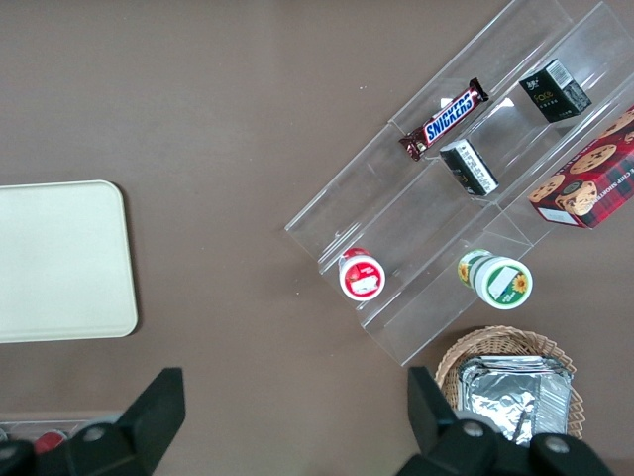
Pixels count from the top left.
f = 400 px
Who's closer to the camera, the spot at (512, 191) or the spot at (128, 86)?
spot at (512, 191)
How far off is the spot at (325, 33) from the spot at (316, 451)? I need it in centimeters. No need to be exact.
68
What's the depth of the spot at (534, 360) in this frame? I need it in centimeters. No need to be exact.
60
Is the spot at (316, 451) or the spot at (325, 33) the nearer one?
spot at (325, 33)
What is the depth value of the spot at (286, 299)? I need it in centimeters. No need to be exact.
64
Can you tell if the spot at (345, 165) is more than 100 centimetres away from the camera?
No.
